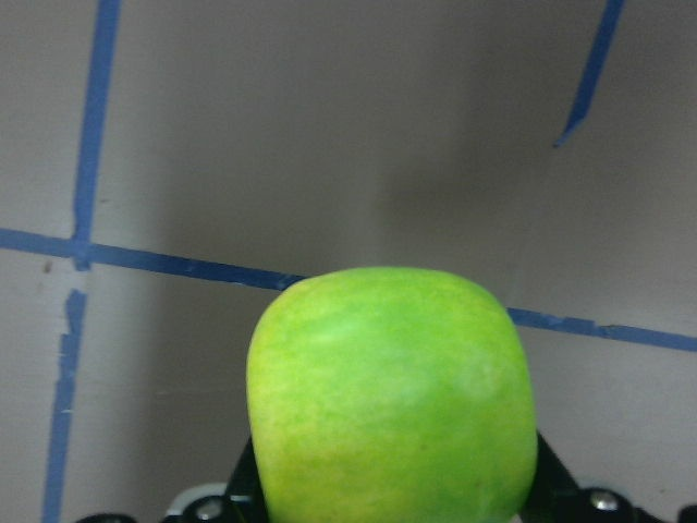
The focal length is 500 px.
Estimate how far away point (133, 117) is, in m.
0.248
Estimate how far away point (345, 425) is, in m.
0.114
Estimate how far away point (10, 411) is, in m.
0.277
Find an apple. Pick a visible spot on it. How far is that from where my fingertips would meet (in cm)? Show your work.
Where the fingertips would meet: pixel (390, 444), depth ≈ 16.0 cm
Apple: pixel (390, 391), depth ≈ 11.6 cm
Ahead = object depth − fingertip depth = 11.6 − 16.0 = -4.4 cm
Right of the fingertips ≈ -0.3 cm
Down from the fingertips ≈ -2.8 cm
Distance = √(ahead² + right² + down²) = √((-4.4)² + (-0.3)² + (-2.8)²) = 5.2 cm
